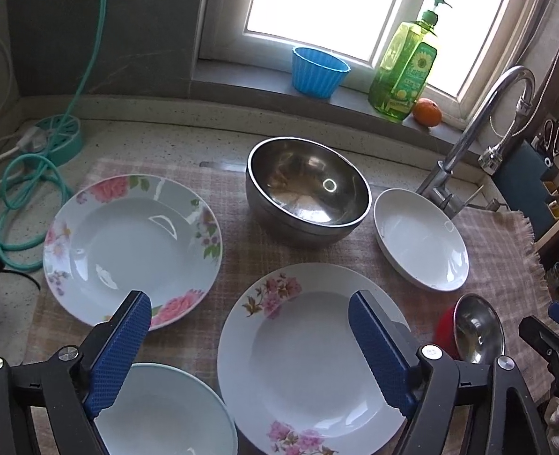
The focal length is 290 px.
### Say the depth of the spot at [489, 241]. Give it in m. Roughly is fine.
The spot at [489, 241] sits about 0.48 metres away.

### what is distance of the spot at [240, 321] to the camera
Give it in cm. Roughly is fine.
The depth is 24 centimetres.

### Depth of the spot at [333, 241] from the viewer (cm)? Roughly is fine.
Depth: 30 centimetres.

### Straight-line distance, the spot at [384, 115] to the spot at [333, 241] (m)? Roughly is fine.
roughly 0.37 metres

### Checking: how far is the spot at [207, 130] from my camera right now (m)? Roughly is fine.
The spot at [207, 130] sits about 0.47 metres away.

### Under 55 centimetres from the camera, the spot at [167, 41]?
yes

